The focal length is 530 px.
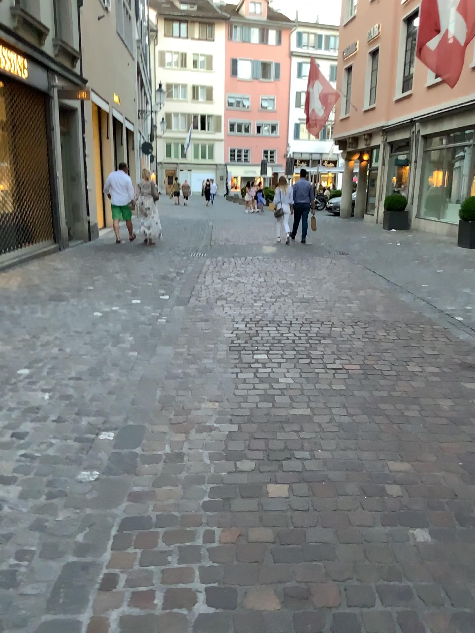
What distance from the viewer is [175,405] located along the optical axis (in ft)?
10.5

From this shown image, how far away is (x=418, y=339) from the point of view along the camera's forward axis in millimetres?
4574

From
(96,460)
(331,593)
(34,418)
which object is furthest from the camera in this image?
(34,418)

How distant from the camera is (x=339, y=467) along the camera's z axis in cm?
244

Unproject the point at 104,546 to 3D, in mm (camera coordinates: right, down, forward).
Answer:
(-488, 872, 1934)

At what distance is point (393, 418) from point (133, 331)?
2.45 meters

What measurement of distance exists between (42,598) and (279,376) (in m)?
2.23

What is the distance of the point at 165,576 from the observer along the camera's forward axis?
1.77 metres

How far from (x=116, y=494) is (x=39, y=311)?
308cm

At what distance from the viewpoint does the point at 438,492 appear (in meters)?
2.23

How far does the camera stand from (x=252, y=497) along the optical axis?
2.21 meters

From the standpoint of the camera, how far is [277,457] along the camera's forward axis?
2.55 metres

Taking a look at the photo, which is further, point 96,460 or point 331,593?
point 96,460

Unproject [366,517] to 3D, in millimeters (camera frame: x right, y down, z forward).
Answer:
(510, 815, 2068)

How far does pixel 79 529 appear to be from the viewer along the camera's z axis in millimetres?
2037

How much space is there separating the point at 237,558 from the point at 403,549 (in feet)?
1.96

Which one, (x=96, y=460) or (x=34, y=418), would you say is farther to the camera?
(x=34, y=418)

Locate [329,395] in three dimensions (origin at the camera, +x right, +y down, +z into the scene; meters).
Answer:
(0.58, 0.54, 3.31)

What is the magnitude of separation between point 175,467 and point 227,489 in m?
0.32

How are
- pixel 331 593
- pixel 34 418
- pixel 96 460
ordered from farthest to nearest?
pixel 34 418
pixel 96 460
pixel 331 593

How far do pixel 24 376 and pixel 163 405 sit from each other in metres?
1.04

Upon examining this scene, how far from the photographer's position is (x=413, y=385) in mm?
3467

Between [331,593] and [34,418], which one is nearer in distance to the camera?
[331,593]
